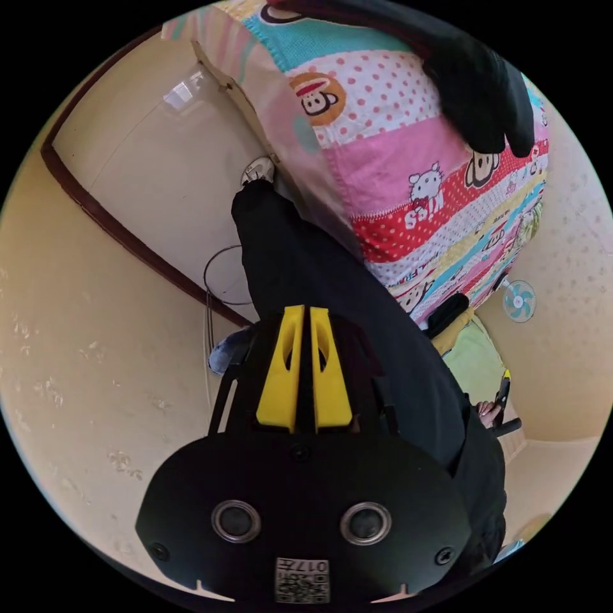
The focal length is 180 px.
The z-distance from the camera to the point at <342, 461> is 44 millimetres.
